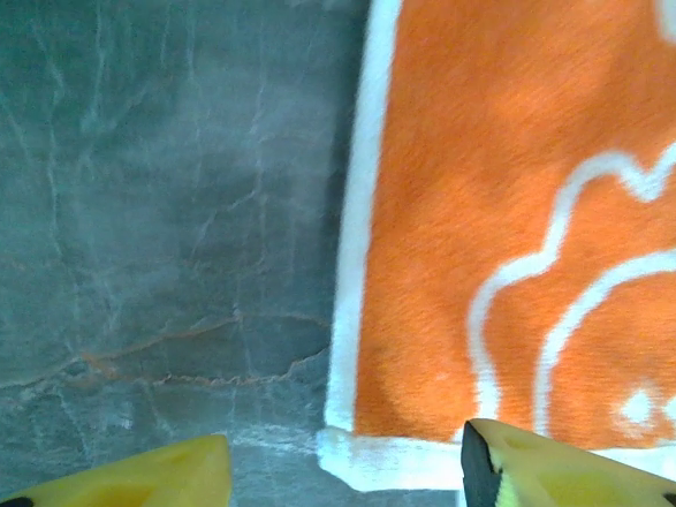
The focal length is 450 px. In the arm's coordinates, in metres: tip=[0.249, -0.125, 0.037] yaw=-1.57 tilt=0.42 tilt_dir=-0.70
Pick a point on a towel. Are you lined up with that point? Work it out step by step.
Towel: at (524, 275)
Going straight down, the gripper lands at: (316, 394)
Offset right in the picture ≈ 0.056 m
Offset up in the picture ≈ 0.031 m
Picture right, in the arm's axes = (cos(yaw), sin(yaw)) = (cos(-1.57), sin(-1.57)) = (0.001, -1.000)
Picture up, in the arm's axes = (-sin(yaw), cos(yaw)) = (1.000, 0.001)
Move = offset right × picture right + offset up × picture up = 0.056 × (0.001, -1.000) + 0.031 × (1.000, 0.001) = (0.031, -0.056) m
Target = tip + move = (0.249, -0.125) + (0.031, -0.056) = (0.280, -0.181) m
Distance to move = √(0.031² + (-0.056)²) = 0.064 m
Lined up (within 0.02 m)? 0.064 ≥ 0.02, so no
